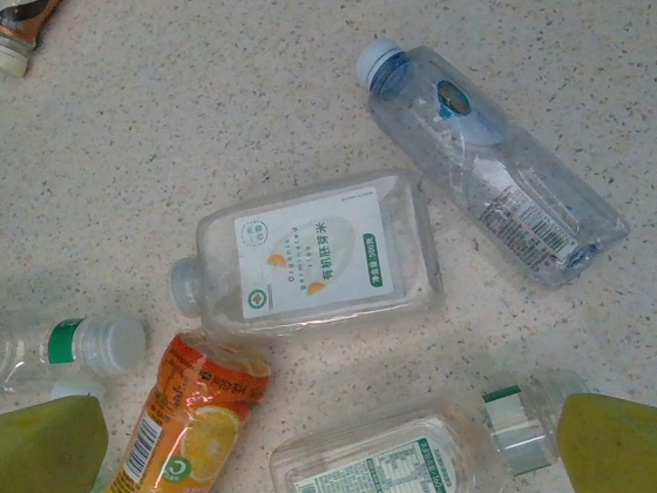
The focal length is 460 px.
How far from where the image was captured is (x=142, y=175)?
1.194 ft

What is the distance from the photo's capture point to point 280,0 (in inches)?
14.35

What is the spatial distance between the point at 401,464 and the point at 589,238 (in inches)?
5.55

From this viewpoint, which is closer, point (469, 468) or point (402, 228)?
point (469, 468)

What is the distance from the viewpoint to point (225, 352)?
0.260 metres

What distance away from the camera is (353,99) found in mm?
329

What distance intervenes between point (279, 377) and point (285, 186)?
0.131 m

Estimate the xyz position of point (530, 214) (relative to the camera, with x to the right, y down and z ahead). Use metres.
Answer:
(0.101, -0.016, 0.229)

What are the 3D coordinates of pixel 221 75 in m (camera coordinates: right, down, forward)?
(-0.086, -0.136, 0.364)

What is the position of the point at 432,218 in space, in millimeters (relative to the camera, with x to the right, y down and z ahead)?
(67, -18, 296)

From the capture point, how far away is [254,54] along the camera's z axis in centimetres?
36.0

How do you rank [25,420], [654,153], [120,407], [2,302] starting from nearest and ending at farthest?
[25,420] < [654,153] < [120,407] < [2,302]

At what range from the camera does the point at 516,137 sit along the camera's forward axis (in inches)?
9.77

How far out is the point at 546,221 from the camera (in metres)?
0.227

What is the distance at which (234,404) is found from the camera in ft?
0.828

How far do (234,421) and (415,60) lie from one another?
23.5 cm

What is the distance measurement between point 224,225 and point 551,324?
7.84 inches

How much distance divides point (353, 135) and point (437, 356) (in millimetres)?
158

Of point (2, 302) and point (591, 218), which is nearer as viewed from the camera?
point (591, 218)

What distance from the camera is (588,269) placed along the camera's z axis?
0.868ft

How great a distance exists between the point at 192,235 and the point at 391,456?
0.683ft

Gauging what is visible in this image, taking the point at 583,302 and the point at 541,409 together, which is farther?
the point at 583,302

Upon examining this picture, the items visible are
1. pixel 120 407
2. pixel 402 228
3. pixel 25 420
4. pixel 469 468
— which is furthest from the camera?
pixel 120 407
